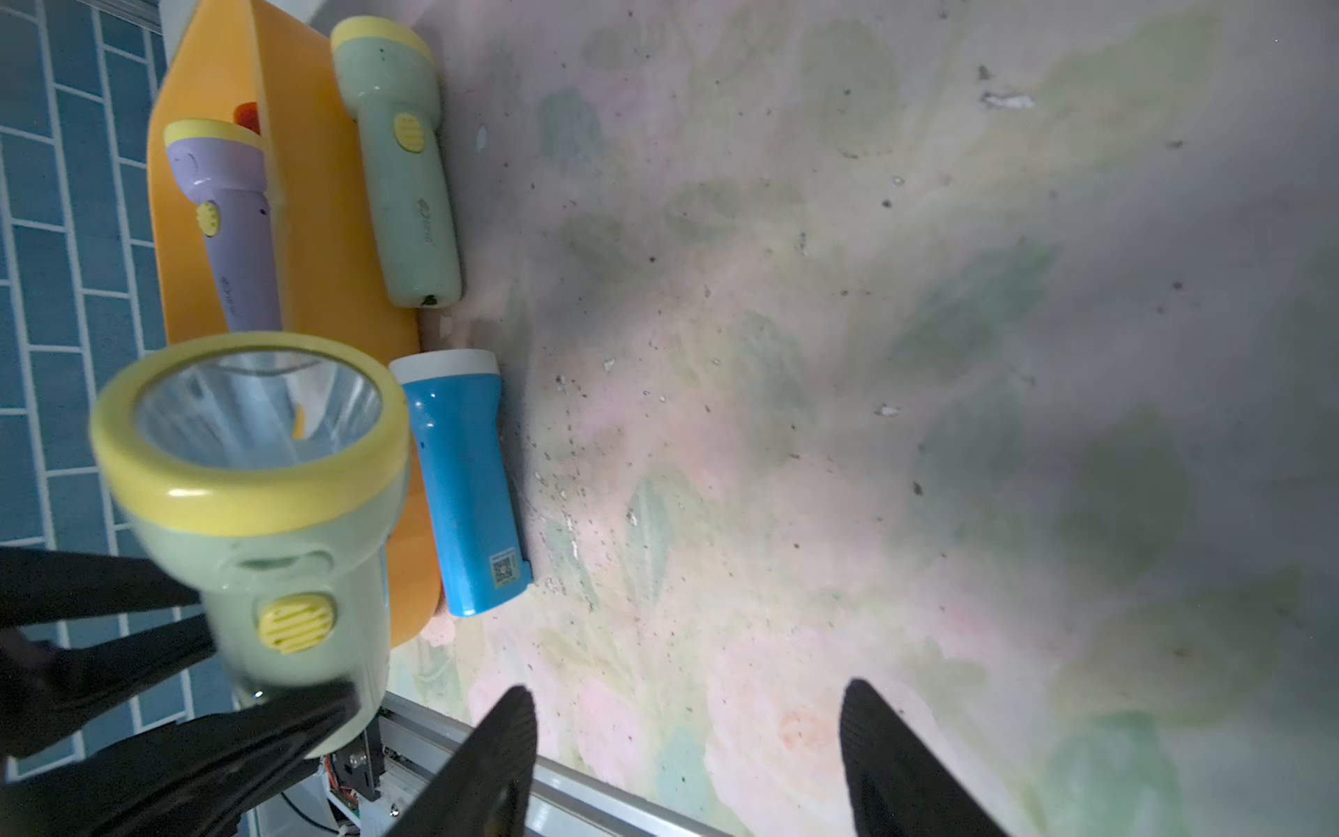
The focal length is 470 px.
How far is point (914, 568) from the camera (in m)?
0.142
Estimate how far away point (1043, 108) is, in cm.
11.7
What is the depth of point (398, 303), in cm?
24.8
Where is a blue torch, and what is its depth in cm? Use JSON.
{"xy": [463, 494], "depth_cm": 21.8}
